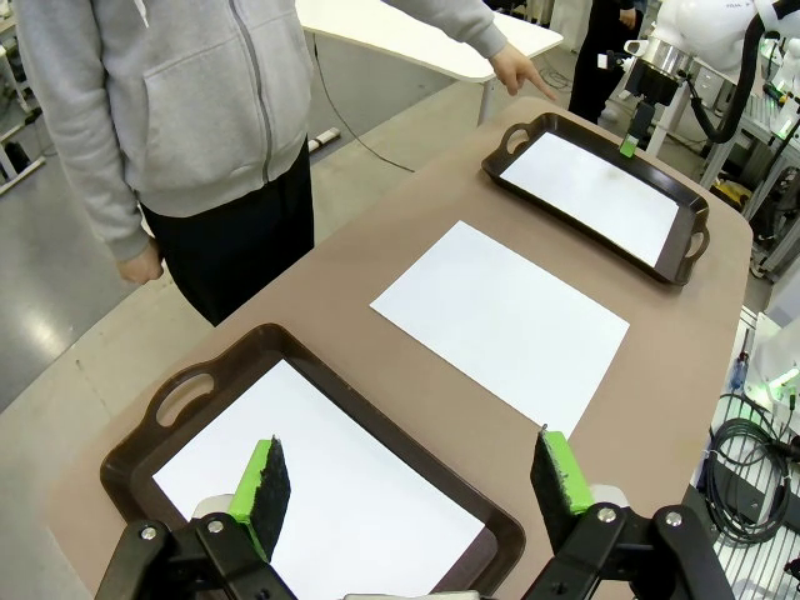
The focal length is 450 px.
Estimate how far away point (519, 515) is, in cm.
43.6
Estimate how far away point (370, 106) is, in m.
2.379
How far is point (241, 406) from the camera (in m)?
0.489
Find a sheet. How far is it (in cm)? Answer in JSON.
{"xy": [520, 331], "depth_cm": 56.9}
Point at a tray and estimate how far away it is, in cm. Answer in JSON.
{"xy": [676, 261], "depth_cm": 64.7}
